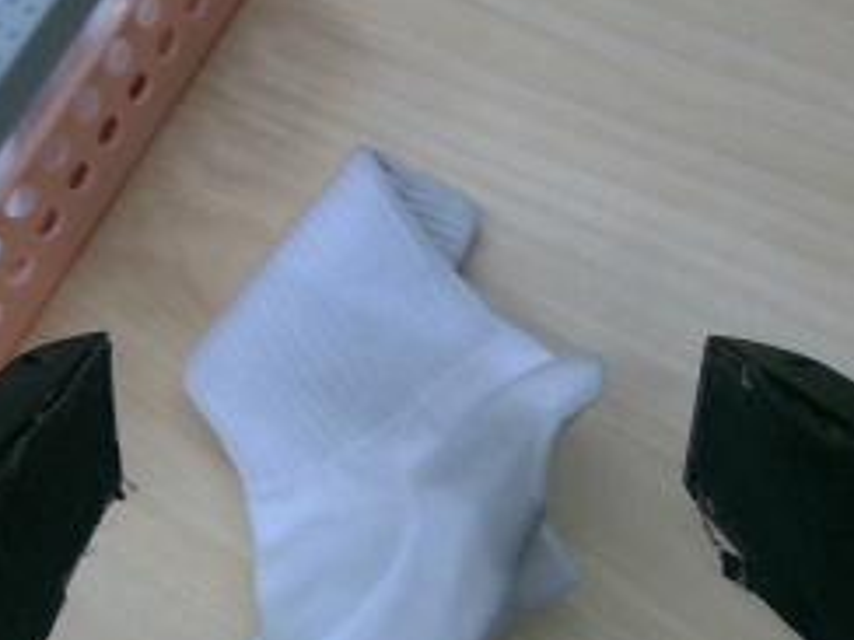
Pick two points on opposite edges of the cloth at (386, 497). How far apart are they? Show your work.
Actual span ≈ 9.4 cm
Endpoints: (232, 309), (496, 631)
Span in pixels = sqrt((496 - 232)^2 + (631 - 309)^2) = 416 px
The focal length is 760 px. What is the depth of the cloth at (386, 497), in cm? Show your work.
Distance = focal length * actual span / span in pixels = 760 * 9.4 / 416 = 17.2 cm
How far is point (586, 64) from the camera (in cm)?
21.6
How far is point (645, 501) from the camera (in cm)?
18.6
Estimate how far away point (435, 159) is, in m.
0.216
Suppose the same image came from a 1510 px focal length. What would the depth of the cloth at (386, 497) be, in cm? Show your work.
Distance = focal length * actual span / span in pixels = 1510 * 9.4 / 416 = 34.1 cm
